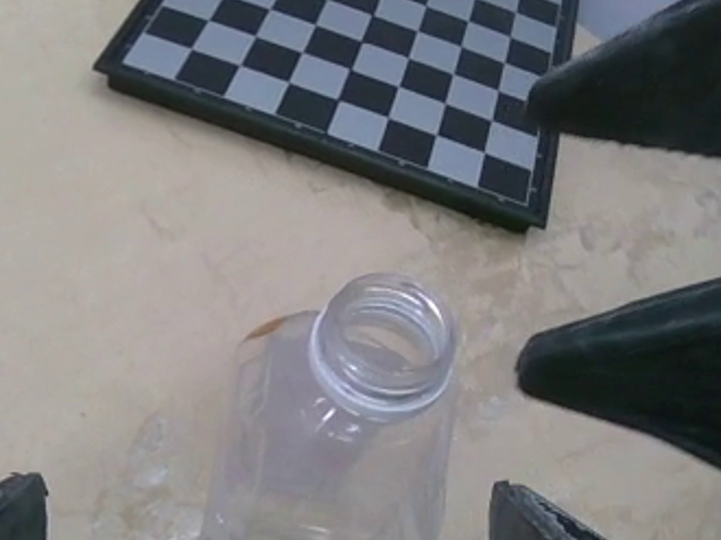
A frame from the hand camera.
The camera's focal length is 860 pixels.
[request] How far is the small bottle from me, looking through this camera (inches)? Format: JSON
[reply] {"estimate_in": 10.1}
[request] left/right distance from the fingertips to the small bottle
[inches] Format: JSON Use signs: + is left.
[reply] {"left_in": -0.5}
